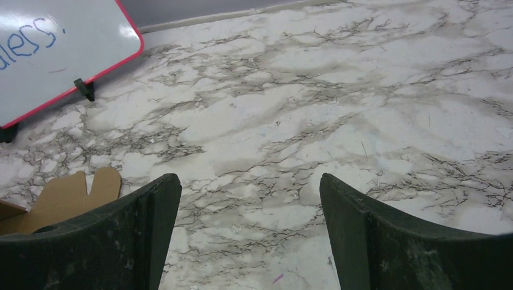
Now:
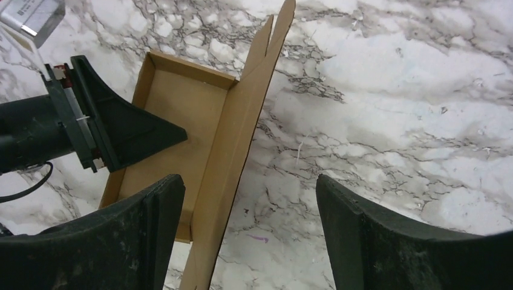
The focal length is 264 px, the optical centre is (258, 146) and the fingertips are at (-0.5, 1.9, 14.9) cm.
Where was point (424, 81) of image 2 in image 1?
[256, 113]
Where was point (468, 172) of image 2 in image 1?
[317, 152]
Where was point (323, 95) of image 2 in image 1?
[187, 153]
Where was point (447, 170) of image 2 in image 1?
[302, 158]
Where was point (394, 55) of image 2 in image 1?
[230, 109]
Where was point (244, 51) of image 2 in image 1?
[119, 152]
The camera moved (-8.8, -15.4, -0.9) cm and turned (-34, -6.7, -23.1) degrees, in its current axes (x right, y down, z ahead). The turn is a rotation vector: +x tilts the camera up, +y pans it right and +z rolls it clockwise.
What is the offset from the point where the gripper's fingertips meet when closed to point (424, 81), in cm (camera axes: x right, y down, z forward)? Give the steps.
Same point in image 1: (256, 113)
Lens distortion: small
With the camera's turn undone = (256, 113) rotated by (34, 6.7, 23.1) degrees = (348, -70)
Disparity in y = -70 - 81 = -151 px
Pixels from centre = -70 - 146 = -216 px
Depth = (focal length * move down - pixels from centre * move ahead) / disparity = (264 * (-15.4) - (-216) * (-0.9)) / (-151) = (-4065.6 - 194.4) / (-151) = -4260 / (-151) = 28.2 cm
Right of the camera ≈ 18.0 cm
Down from the camera ≈ -7.0 cm
Offset = (right, down, depth) - fingertips = (18.0, -7.0, 28.2) - (-0.5, 1.9, 14.9) = (18.5, -8.9, 13.3) cm
Between the fingers? no
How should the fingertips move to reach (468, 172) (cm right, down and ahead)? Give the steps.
Same point in image 1: (317, 152)
Lens distortion: small
With the camera's turn undone = (317, 152) rotated by (34, 6.7, 23.1) degrees = (390, 16)
Disparity in y = 16 - 172 = -156 px
Pixels from centre = 16 - 146 = -130 px
Depth = (focal length * move down - pixels from centre * move ahead) / disparity = (264 * (-15.4) - (-130) * (-0.9)) / (-156) = (-4065.6 - 117) / (-156) = -4182.6 / (-156) = 26.8 cm
Right of the camera ≈ 21.7 cm
Down from the camera ≈ 2.7 cm
Offset = (right, down, depth) - fingertips = (21.7, 2.7, 26.8) - (-0.5, 1.9, 14.9) = (22.2, 0.8, 11.9) cm
Between the fingers? no
